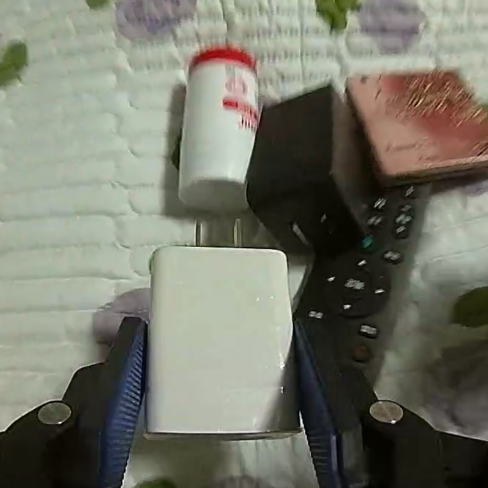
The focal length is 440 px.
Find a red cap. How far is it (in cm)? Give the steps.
Pixel: (223, 55)
Edges: (192, 58), (254, 58)
Apparent size = 254 − 192 = 62 px
Physical size ≈ 3.0 cm
Distance = focal length × physical size / apparent size = 440 × 3.0 / 62 = 21.3 cm
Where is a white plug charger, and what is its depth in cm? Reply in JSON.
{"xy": [217, 337], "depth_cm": 10.5}
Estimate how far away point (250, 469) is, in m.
0.14
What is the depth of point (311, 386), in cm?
9.0
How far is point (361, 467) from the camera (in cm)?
6.6
